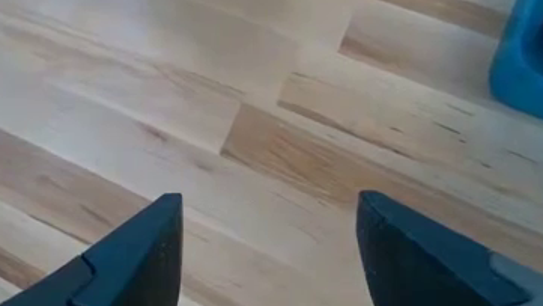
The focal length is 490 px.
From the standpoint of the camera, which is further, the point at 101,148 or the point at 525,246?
the point at 101,148

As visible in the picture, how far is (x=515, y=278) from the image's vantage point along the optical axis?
71 mm

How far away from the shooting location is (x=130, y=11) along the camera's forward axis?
0.33m

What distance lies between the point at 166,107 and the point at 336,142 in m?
0.11

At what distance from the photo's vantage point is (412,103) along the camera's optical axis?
1.021 feet

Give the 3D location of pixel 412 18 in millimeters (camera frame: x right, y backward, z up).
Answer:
(90, -319, 87)

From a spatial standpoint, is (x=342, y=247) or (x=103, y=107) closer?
(x=342, y=247)

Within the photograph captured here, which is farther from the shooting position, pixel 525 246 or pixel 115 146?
pixel 115 146

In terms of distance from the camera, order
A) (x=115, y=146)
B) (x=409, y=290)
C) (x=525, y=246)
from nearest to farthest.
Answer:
(x=409, y=290), (x=525, y=246), (x=115, y=146)

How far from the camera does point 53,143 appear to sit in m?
0.32

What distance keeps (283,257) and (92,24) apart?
20.7cm

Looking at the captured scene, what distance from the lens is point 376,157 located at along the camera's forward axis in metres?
0.31

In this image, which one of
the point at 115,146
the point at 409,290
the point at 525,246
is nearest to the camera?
the point at 409,290

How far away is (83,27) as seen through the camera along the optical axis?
335mm

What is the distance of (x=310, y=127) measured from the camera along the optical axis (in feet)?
1.03

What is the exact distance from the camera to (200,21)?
0.33 metres

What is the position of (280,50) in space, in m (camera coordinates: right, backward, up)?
(0.005, -0.322, 0.068)

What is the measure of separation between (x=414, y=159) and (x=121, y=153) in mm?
187

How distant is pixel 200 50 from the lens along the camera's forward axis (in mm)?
326

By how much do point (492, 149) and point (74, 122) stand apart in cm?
26.8

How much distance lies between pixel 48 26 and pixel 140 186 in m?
0.14

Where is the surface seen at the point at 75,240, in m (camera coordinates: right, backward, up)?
(-0.128, -0.312, -0.057)

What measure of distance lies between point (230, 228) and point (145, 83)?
11.3 cm
